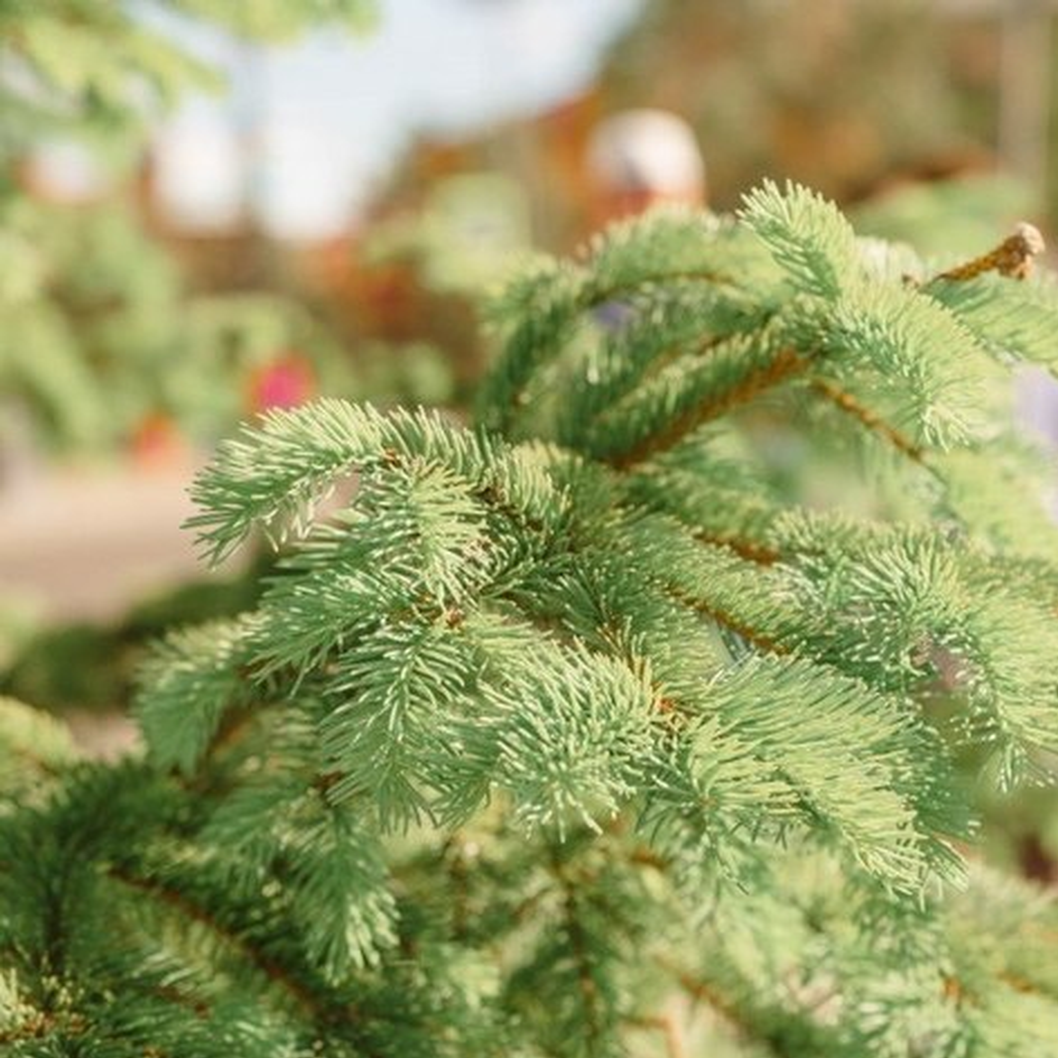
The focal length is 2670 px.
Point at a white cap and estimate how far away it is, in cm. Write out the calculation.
Pixel: (646, 153)
Edge pixels: (588, 144), (700, 162)
Span in the image = sqrt((700 - 588)**2 + (162 - 144)**2) = 113 px
Physical span ~ 17.8 cm
Depth = focal length * physical span / span in the image = 2670 * 17.8 / 113 = 420.6 cm
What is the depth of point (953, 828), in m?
2.510
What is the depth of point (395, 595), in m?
2.507
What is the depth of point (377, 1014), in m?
2.688
